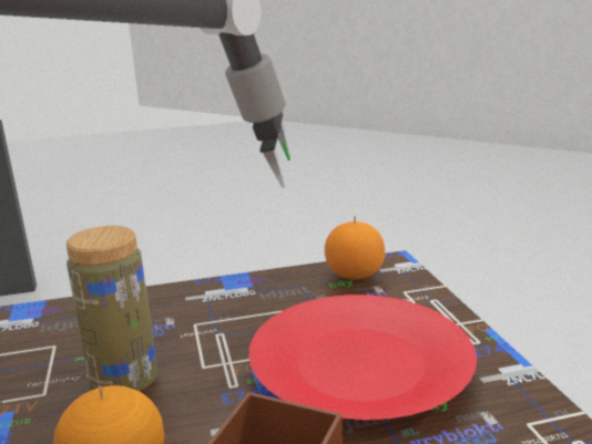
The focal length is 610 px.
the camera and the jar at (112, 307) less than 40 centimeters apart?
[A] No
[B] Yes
[A]
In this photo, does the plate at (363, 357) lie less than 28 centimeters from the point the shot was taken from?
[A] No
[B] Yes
[A]
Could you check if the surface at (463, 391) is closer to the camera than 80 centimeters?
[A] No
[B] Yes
[B]
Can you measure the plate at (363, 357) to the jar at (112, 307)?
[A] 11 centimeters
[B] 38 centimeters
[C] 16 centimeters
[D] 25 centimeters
[D]
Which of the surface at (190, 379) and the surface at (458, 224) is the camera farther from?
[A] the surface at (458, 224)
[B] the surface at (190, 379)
[A]
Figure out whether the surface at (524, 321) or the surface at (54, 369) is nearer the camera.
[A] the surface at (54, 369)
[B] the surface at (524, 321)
[A]
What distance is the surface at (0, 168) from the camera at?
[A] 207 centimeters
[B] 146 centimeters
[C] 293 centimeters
[A]
